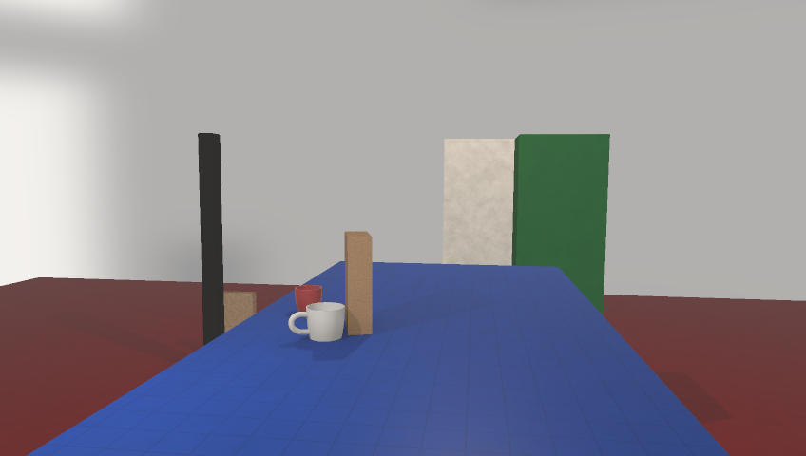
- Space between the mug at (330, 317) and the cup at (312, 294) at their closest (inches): 5.8
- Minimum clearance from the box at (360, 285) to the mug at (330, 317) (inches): 0.2
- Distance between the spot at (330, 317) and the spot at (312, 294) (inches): 8.5
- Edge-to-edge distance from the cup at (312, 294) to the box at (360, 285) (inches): 3.8
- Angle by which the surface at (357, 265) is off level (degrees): 90
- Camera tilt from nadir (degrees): 85
